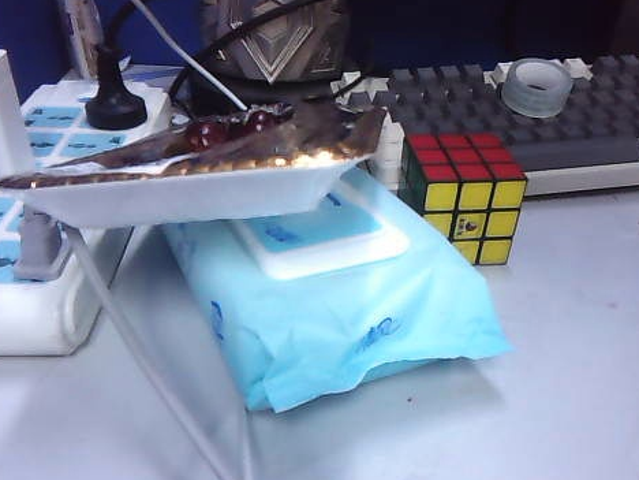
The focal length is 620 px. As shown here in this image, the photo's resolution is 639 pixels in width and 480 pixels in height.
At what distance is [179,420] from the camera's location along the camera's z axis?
9.71 inches

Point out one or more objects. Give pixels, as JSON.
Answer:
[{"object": "white cable", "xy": [163, 391]}]

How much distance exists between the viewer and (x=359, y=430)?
254mm

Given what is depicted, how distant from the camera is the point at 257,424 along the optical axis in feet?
0.841

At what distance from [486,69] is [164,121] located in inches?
9.84

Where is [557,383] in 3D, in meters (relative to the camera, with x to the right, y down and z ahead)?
(0.108, 0.065, 0.276)

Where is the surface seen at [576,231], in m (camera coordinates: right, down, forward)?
(0.158, -0.005, 0.378)

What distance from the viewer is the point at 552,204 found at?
1.324 ft

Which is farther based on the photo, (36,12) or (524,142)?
(36,12)

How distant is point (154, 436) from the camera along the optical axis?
25.2cm

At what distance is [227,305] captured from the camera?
25.5 centimetres

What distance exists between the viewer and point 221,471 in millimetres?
232

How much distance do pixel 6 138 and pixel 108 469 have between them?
0.647ft

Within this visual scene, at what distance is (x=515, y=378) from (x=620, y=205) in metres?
0.185

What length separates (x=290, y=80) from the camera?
491mm

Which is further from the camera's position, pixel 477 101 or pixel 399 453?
pixel 477 101

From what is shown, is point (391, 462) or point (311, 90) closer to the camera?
point (391, 462)

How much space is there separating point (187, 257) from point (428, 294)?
11.6 cm
